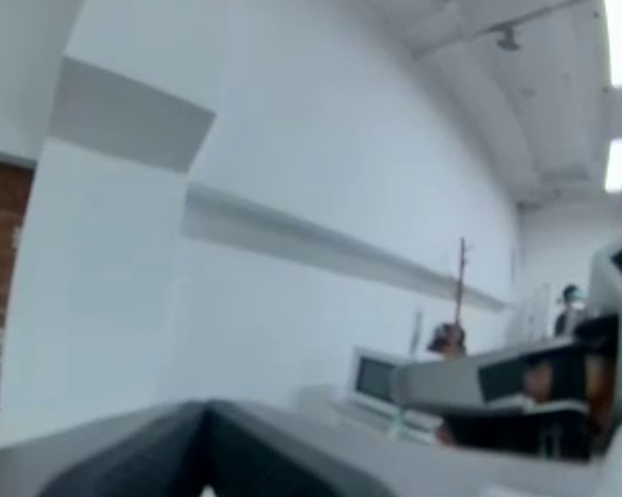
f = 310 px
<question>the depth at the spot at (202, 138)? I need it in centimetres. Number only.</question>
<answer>77.1</answer>
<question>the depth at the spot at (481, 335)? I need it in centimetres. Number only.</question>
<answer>365.8</answer>
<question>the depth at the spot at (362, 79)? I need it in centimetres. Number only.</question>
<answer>172.3</answer>
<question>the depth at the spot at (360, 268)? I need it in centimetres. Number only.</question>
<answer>178.1</answer>
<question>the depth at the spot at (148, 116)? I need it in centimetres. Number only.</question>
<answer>65.2</answer>
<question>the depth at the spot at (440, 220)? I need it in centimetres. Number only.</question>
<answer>233.8</answer>
